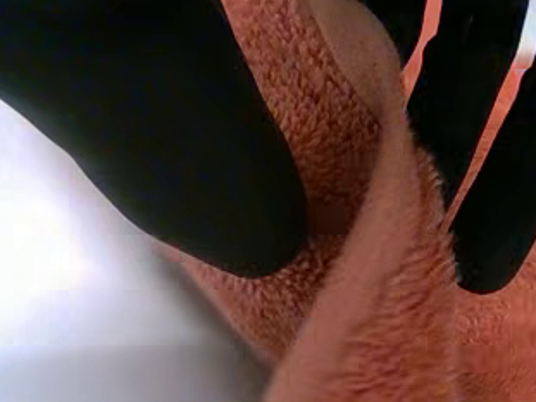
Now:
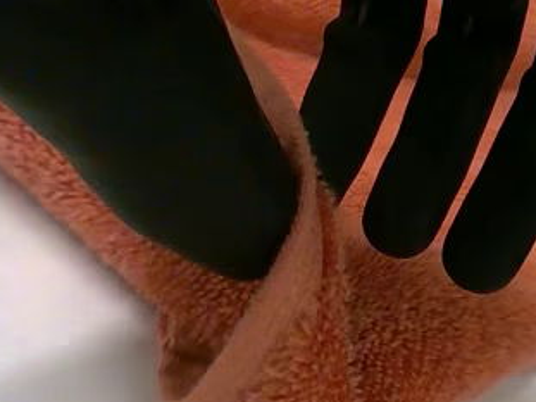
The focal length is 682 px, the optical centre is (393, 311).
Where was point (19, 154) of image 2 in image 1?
out of view
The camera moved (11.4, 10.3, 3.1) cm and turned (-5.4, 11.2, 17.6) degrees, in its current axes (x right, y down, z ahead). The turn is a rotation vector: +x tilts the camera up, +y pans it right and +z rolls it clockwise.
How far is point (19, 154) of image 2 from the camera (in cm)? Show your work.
Match in image 1: out of view, so can't triangulate
Depth ≈ 15.5 cm
